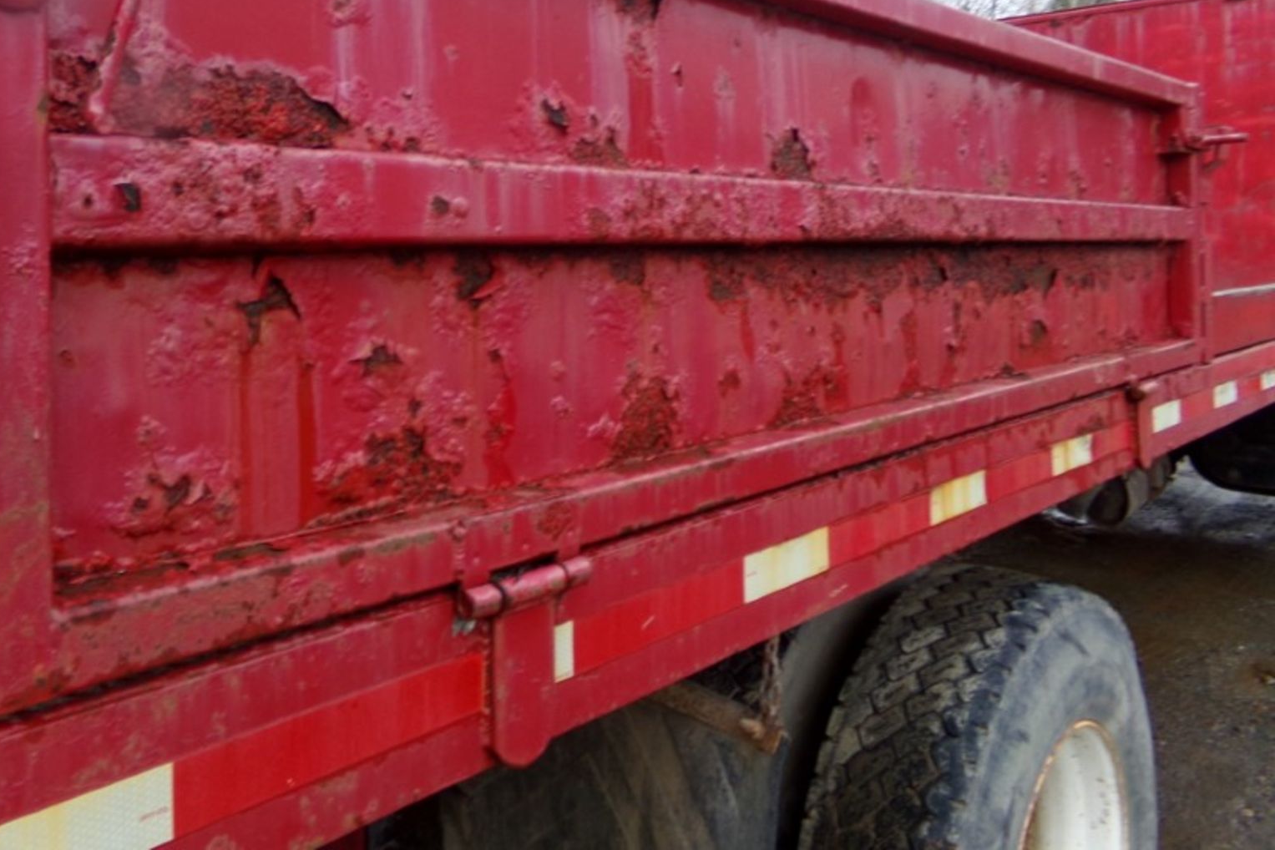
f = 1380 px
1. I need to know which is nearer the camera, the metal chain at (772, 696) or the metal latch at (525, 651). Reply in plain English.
Of the metal latch at (525, 651) and the metal chain at (772, 696), the one nearer the lens is the metal latch.
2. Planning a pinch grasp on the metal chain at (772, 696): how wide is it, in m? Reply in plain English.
The true width of the metal chain at (772, 696) is 0.024 m.
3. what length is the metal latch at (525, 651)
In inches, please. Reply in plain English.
From one end to the other, the metal latch at (525, 651) is roughly 6.0 in.
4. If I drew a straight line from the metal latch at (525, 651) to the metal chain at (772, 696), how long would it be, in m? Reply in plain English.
Measured point to point, the metal latch at (525, 651) and the metal chain at (772, 696) are 0.435 m apart.
